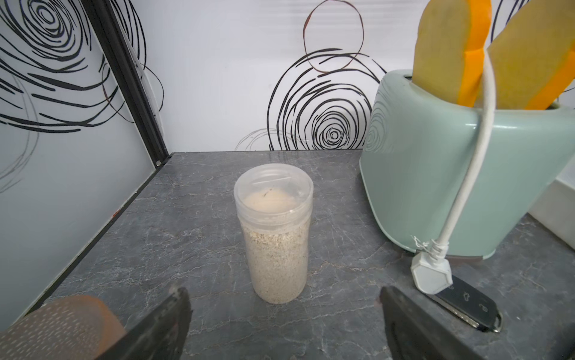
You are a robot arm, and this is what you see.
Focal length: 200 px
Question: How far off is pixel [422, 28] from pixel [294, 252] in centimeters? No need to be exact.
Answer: 25 centimeters

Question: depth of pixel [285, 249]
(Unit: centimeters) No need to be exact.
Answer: 16 centimeters

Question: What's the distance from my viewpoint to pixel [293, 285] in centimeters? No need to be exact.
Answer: 20 centimeters

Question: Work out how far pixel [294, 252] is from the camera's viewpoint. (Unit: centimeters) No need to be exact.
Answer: 17 centimeters

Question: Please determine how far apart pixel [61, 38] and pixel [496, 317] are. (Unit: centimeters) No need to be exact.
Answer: 64 centimeters

